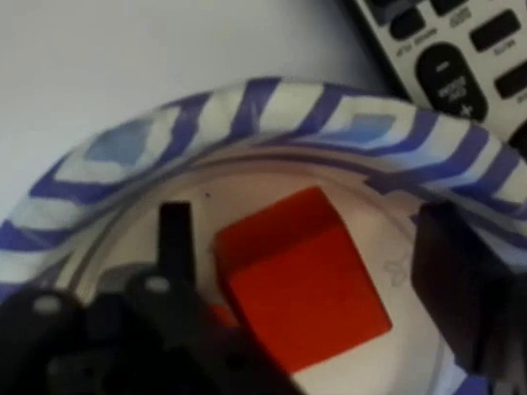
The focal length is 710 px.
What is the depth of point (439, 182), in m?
0.15
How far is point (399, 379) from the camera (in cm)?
19.7
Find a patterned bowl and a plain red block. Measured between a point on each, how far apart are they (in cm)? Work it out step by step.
Patterned bowl: at (268, 137), depth ~ 14.7 cm
Plain red block: at (294, 278), depth ~ 16.8 cm
Offset in the image plane ~ 3.4 cm
Depth offset = 16.8 - 14.7 = 2.1 cm
Total distance = sqrt(offset in the image plane**2 + depth offset**2) = sqrt(3.4**2 + 2.1**2) = 4.0 cm
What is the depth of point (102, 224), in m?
0.16
